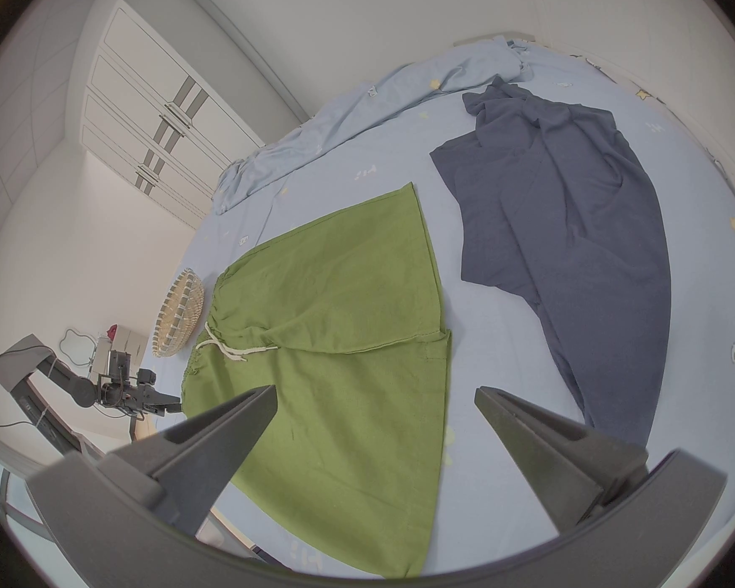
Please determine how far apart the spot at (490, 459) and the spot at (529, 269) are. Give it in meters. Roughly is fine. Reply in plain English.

The real-world distance between the spot at (490, 459) and the spot at (529, 269) is approximately 0.18 metres.

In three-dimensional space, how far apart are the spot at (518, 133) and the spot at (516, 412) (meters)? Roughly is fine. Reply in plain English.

Going straight from the spot at (518, 133) to the spot at (516, 412) covers 0.39 metres.

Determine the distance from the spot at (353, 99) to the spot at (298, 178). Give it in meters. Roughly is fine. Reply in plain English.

The 3D distance between the spot at (353, 99) and the spot at (298, 178) comes to 0.34 metres.

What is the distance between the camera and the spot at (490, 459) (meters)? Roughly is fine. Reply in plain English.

The z-distance from the camera to the spot at (490, 459) is 0.14 metres.

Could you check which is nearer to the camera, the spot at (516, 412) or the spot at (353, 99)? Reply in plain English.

In the depth comparison of the spot at (516, 412) and the spot at (353, 99), the closer one is the spot at (516, 412).

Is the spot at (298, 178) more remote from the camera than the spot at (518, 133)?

yep

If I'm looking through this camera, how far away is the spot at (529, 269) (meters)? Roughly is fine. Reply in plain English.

The camera is separated from the spot at (529, 269) by 0.18 metres.

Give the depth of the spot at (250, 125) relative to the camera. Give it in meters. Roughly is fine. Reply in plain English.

From the lens, the spot at (250, 125) is about 0.97 metres away.

